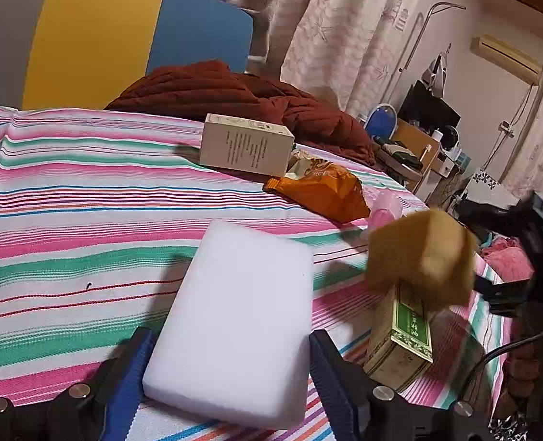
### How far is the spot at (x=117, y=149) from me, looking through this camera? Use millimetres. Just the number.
257

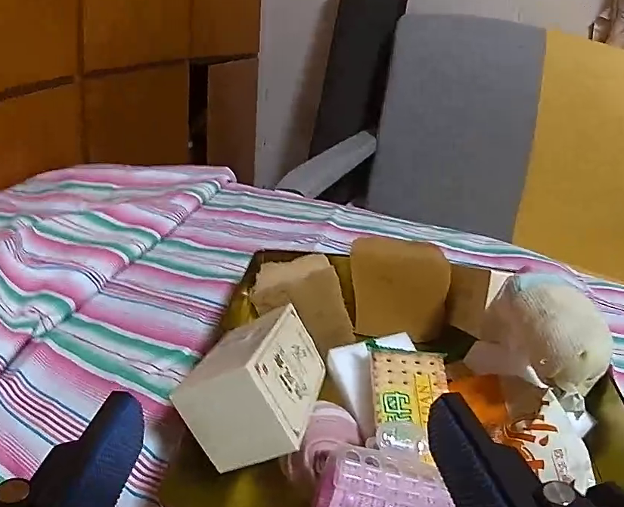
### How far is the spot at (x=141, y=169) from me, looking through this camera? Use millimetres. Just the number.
717

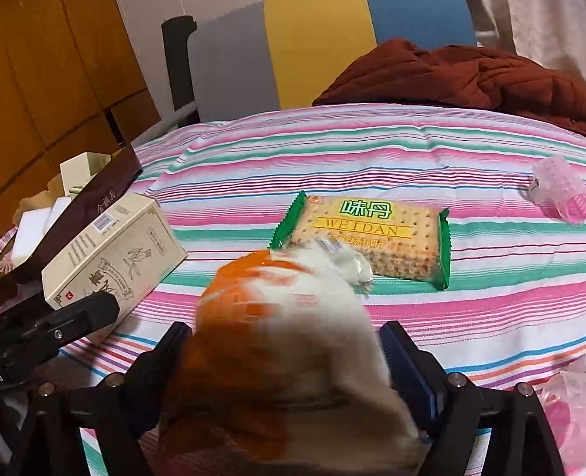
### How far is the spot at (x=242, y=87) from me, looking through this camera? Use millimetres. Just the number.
888

